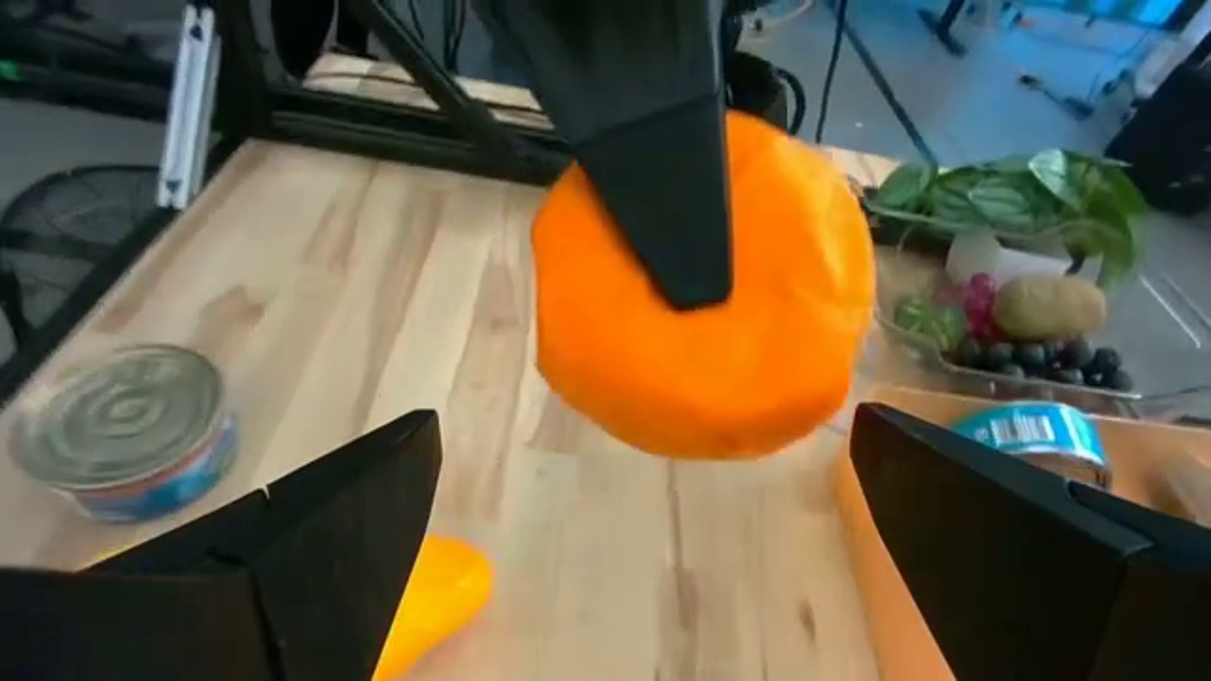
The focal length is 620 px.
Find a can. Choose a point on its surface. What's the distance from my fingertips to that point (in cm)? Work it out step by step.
Where the fingertips would meet: at (661, 440), depth: about 10.9 cm
Can: at (123, 432), depth: about 29.3 cm
Ahead = object depth - fingertip depth = 29.3 - 10.9 = 18.4 cm
Right of the fingertips: about -24.0 cm
Down from the fingertips: about 2.8 cm
Straight-line distance = sqrt(ahead^2 + right^2 + down^2) = sqrt(18.4^2 + (-24.0)^2 + 2.8^2) = 30.4 cm
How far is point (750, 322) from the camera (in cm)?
10.9
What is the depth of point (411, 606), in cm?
26.5
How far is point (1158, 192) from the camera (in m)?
2.80
